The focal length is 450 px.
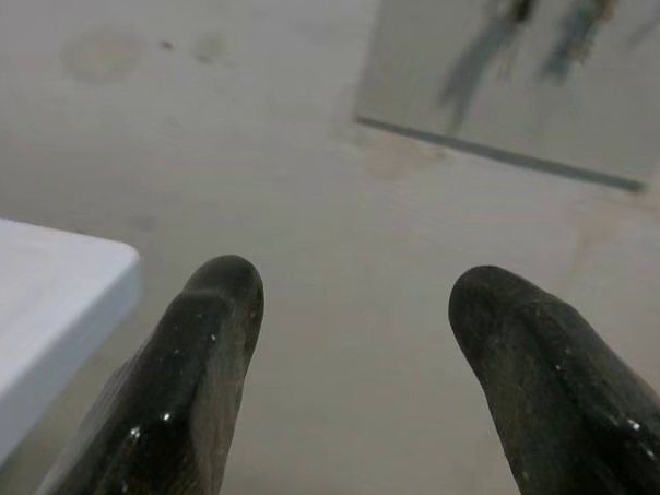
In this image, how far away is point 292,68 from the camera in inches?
15.74

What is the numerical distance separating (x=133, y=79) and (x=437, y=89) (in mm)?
283

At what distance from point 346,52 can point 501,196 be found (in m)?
0.200

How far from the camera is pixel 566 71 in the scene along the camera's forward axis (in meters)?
0.380

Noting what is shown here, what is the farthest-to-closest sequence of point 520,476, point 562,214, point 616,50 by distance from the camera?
point 562,214 → point 616,50 → point 520,476

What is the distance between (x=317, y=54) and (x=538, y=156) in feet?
0.738

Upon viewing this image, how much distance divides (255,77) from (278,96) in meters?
0.027

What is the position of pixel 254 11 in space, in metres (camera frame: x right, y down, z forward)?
(-0.066, -0.205, 0.383)

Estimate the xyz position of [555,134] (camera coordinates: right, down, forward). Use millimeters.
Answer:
(207, -103, 406)

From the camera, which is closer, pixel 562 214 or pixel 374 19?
pixel 374 19

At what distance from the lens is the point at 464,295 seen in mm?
98

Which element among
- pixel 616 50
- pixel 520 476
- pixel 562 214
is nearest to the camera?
pixel 520 476

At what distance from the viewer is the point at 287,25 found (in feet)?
1.262

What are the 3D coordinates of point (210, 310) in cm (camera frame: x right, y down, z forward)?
(-1.9, 1.0, 7.2)

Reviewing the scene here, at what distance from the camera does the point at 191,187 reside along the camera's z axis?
1.501ft

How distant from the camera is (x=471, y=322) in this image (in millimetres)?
95

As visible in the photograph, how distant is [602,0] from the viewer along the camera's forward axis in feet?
1.163

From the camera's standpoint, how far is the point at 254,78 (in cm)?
40.7

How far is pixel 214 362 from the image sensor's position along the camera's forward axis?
6.5 cm

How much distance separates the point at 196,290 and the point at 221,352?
0.017 metres

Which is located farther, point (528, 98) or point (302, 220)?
point (302, 220)

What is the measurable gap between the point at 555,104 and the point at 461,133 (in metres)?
0.083

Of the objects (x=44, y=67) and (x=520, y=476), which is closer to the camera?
(x=520, y=476)
